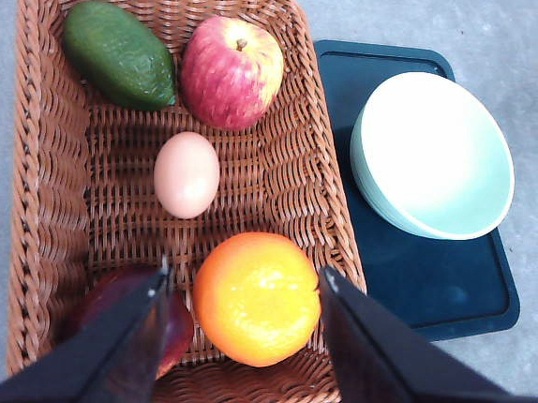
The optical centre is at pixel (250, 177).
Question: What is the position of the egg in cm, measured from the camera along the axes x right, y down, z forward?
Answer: [-4.1, -0.9, 27.3]

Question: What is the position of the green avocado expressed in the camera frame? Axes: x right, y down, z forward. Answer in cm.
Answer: [-8.8, -8.2, 26.9]

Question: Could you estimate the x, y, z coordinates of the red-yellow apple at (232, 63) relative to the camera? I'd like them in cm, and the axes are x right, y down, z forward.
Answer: [-1.1, -7.3, 27.1]

